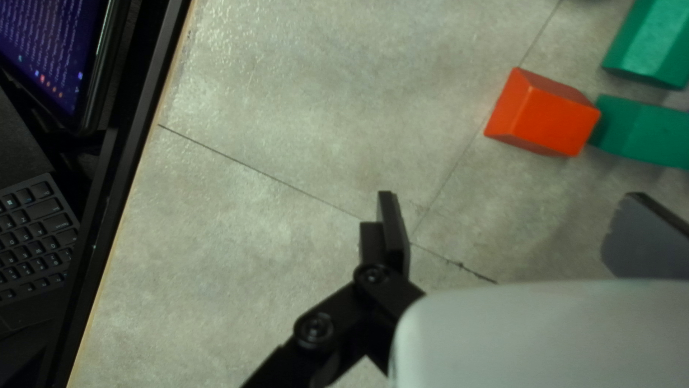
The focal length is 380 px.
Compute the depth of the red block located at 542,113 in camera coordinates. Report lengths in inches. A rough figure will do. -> Close to 7 in.
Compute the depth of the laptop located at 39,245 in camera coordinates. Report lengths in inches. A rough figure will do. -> Close to 17 in.
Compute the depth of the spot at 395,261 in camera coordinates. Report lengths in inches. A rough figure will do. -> Close to 4 in.
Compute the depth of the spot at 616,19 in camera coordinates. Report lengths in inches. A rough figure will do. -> Close to 8 in.
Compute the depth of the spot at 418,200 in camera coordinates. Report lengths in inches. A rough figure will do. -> Close to 9 in.
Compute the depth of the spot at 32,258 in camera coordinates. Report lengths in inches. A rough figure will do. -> Close to 17 in.
